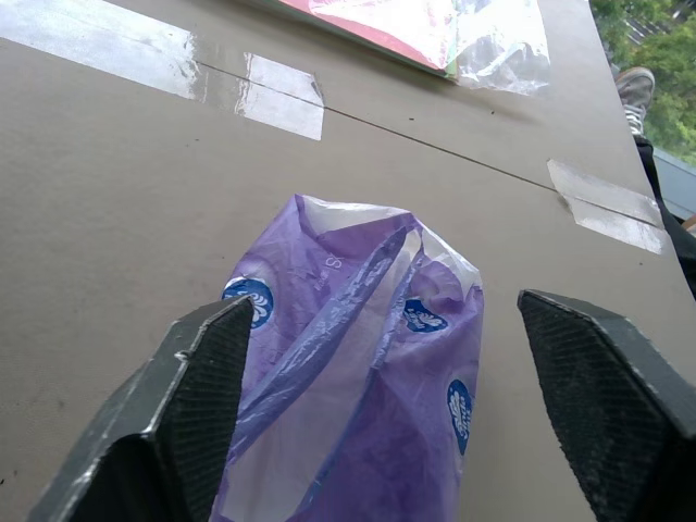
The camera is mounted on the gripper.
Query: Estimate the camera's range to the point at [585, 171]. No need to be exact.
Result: 32 centimeters
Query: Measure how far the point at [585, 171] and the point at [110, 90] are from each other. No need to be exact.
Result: 32 centimeters
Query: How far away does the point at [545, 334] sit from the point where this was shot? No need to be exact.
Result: 9 centimeters
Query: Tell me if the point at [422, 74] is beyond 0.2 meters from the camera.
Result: Yes
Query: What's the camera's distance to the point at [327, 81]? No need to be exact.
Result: 27 centimeters
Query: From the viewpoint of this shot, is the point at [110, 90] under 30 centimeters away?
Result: Yes
